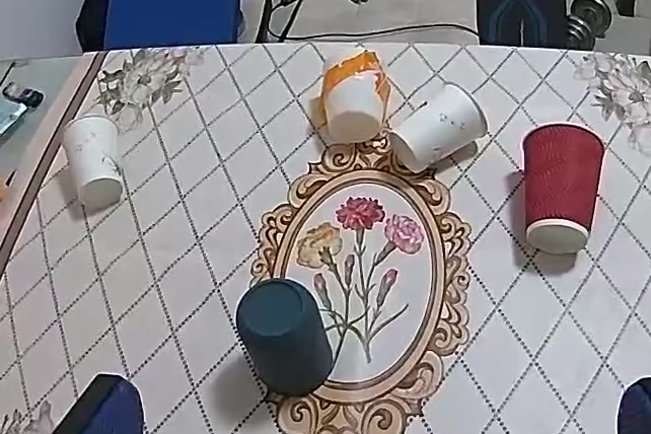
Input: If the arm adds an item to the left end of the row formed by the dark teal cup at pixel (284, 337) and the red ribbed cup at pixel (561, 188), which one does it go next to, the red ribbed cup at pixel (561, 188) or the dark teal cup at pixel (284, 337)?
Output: The dark teal cup
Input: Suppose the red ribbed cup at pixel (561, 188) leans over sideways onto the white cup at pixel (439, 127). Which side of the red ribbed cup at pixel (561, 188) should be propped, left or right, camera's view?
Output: Left
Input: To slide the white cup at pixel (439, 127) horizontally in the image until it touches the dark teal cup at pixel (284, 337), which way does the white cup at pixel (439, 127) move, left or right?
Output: Left
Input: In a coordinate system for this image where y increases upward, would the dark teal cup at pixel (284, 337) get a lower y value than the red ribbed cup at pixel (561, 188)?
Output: Yes
